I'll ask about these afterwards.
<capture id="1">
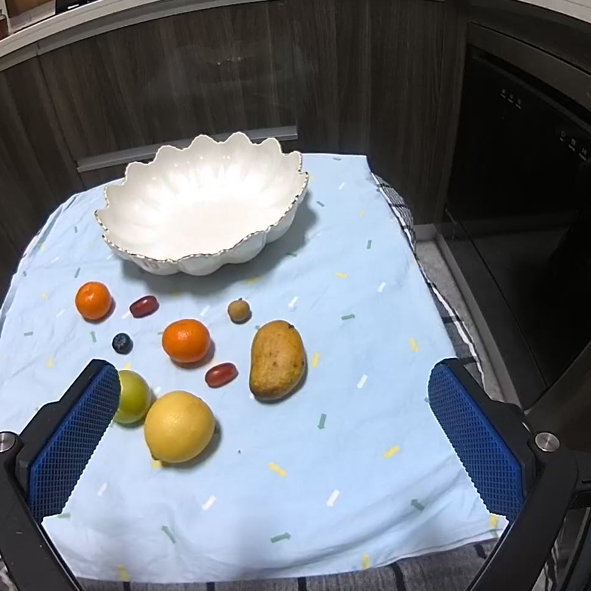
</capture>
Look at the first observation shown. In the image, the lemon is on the left.
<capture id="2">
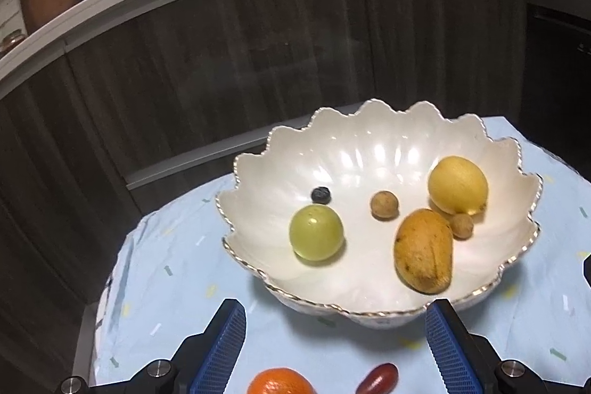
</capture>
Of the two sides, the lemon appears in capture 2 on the right.
